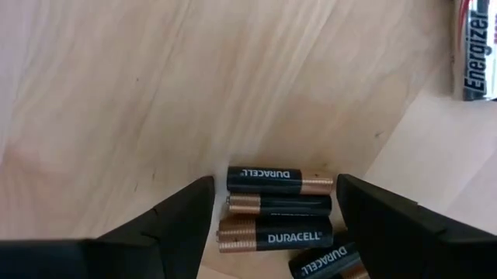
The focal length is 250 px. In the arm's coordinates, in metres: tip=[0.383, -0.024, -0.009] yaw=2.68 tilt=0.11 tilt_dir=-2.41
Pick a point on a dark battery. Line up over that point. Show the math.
Dark battery: pixel (249, 179)
Where the gripper would land: (273, 183)
Error right in the picture ≈ -0.011 m
Error up in the picture ≈ 0.006 m
Picture right, in the arm's axes = (cos(yaw), sin(yaw)) = (cos(2.68), sin(2.68)) = (-0.895, 0.445)
Picture up, in the arm's axes = (-sin(yaw), cos(yaw)) = (-0.445, -0.895)
Move = error right · picture right + error up · picture up = -0.011 · (-0.895, 0.445) + 0.006 · (-0.445, -0.895) = (0.007, -0.010) m
Goal = tip + move = (0.383, -0.024) + (0.007, -0.010) = (0.390, -0.034) m
Distance to move = √(0.007² + (-0.010)²) = 0.012 m
Lined up already (within 0.02 m)? 0.012 < 0.02, so yes
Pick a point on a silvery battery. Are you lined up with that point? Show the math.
Silvery battery: pixel (475, 38)
Where the gripper would land: (273, 183)
Error right in the picture ≈ 0.064 m
Error up in the picture ≈ 0.058 m
Picture right, in the arm's axes = (cos(yaw), sin(yaw)) = (cos(2.68), sin(2.68)) = (-0.895, 0.445)
Picture up, in the arm's axes = (-sin(yaw), cos(yaw)) = (-0.445, -0.895)
Move = error right · picture right + error up · picture up = 0.064 · (-0.895, 0.445) + 0.058 · (-0.445, -0.895) = (-0.083, -0.023) m
Goal = tip + move = (0.383, -0.024) + (-0.083, -0.023) = (0.300, -0.047) m
Distance to move = √((-0.083)² + (-0.023)²) = 0.086 m
Lined up (within 0.02 m)? 0.086 ≥ 0.02, so no
